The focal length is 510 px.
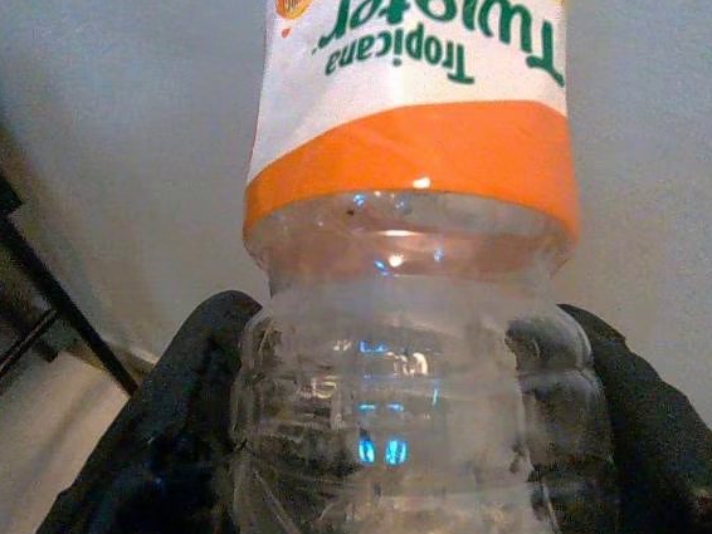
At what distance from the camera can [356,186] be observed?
63mm

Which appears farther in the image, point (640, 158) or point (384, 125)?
point (640, 158)

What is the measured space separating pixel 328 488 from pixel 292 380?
1.5cm

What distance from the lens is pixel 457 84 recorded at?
67 mm

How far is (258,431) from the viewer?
0.07m

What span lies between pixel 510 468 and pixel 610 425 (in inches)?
0.68

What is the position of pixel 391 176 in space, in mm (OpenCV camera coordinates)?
(4, -11, 63)

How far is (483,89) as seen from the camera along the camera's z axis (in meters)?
0.07

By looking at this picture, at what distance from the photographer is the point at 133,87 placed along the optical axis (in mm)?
365

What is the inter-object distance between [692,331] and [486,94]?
0.959 ft

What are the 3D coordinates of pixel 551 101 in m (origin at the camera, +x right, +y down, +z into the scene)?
(0.028, -0.024, 0.073)

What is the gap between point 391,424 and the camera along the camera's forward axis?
65 millimetres

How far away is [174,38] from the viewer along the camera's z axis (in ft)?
1.01

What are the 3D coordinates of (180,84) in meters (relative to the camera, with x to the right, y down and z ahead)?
(-0.116, -0.120, 0.337)

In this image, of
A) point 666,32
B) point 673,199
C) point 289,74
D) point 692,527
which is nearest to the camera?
point 692,527

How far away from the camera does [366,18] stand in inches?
2.75

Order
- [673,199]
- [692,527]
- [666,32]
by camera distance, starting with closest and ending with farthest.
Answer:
[692,527] → [666,32] → [673,199]

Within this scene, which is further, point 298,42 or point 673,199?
point 673,199

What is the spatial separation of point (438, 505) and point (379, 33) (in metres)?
0.06

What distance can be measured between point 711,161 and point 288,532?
23.7 cm

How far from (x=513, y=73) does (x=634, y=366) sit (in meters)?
0.04

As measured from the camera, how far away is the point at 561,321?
0.237 ft

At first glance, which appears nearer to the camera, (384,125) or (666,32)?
(384,125)
